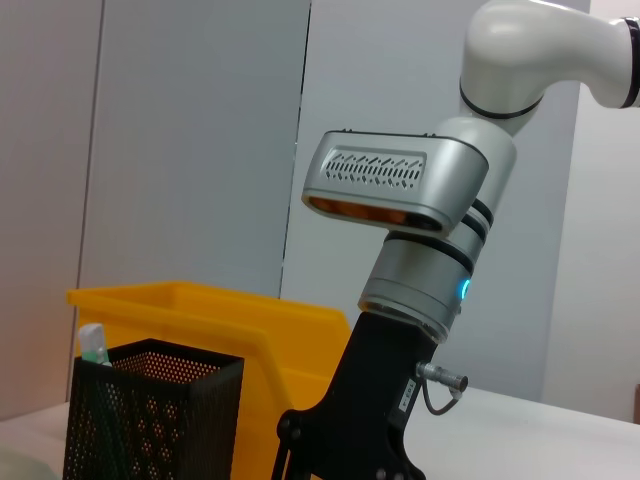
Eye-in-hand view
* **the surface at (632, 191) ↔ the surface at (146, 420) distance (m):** 2.587
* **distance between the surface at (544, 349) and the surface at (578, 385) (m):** 1.899
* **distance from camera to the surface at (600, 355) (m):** 2.553
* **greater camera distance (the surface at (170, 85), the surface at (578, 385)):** surface at (578, 385)
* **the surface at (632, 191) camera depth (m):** 2.490
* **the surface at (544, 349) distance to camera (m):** 0.880
